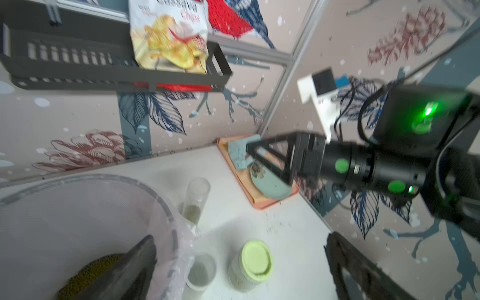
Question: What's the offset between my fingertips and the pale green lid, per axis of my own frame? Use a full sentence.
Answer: It's 0.039 meters to the right, 0.297 meters down and 0.178 meters forward.

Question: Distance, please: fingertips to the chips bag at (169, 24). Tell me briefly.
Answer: Something like 0.426 meters.

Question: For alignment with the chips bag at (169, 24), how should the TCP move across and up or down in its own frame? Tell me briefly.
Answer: You'd move 0.150 meters to the left and 0.144 meters up.

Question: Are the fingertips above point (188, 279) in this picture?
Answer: Yes.

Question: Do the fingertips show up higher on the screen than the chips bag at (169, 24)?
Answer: No.

